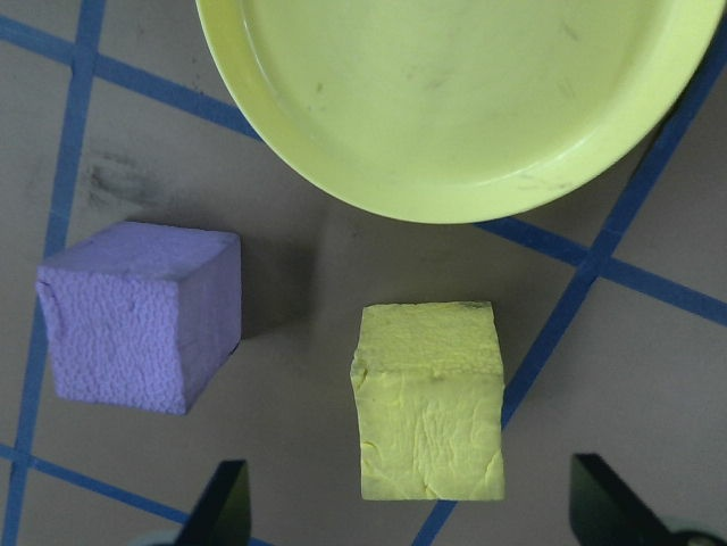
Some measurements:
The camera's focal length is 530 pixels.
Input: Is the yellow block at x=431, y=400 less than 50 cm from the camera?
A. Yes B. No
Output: A
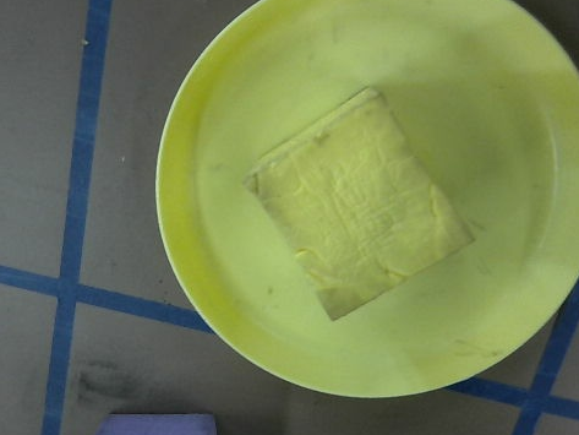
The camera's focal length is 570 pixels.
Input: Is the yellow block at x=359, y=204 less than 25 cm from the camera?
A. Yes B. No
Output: A
